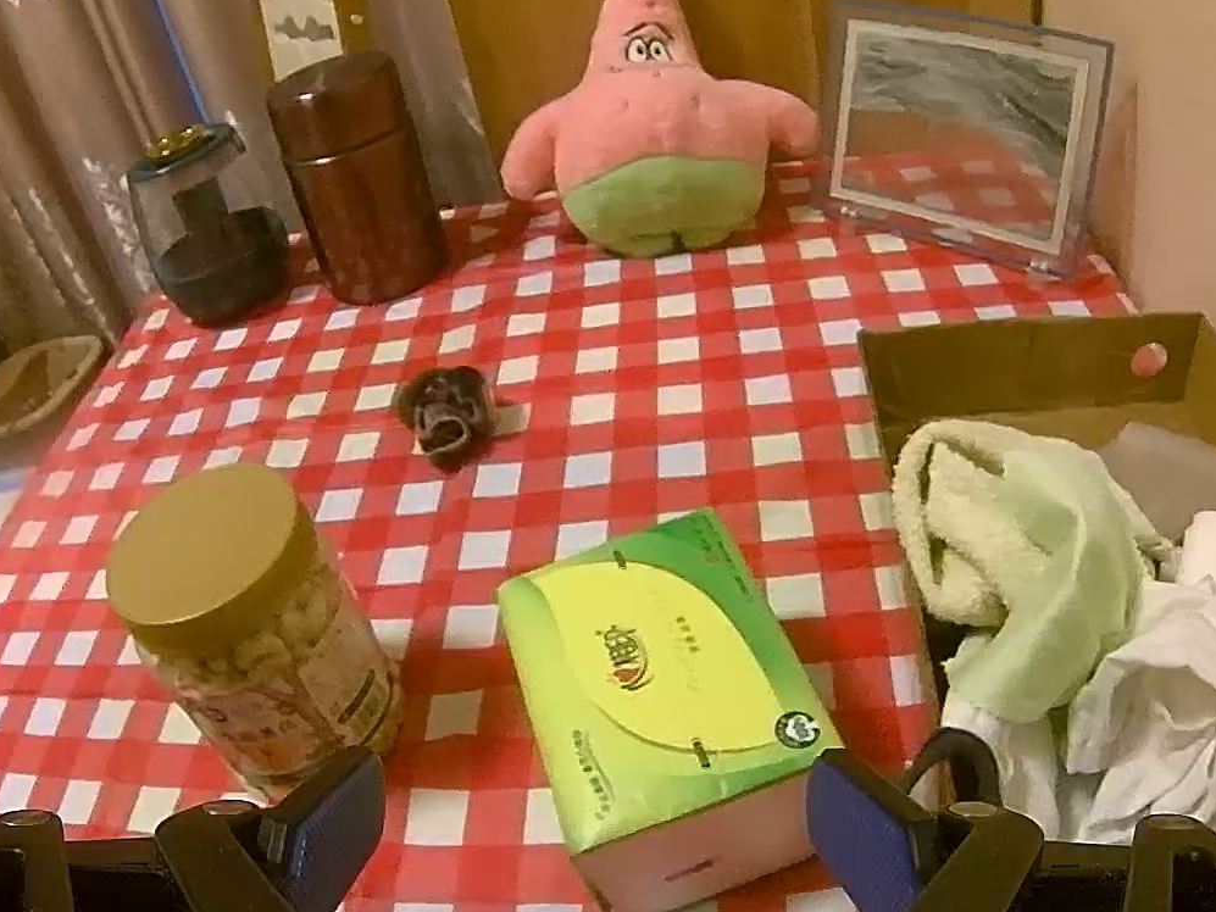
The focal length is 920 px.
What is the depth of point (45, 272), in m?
1.861
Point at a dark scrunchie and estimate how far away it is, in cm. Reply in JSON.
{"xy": [454, 411], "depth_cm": 54.4}
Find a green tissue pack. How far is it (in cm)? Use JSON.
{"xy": [661, 679], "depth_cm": 31.4}
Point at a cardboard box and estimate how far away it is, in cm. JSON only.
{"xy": [1027, 374], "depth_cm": 46.2}
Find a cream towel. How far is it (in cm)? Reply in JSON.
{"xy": [990, 533], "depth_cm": 32.7}
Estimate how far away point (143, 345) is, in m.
0.755
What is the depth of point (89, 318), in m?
1.924
